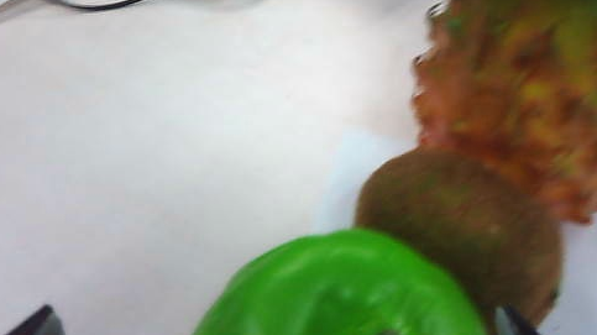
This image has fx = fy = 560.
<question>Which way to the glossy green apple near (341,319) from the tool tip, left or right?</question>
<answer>right</answer>
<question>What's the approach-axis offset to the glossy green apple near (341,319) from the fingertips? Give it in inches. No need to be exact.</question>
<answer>1</answer>
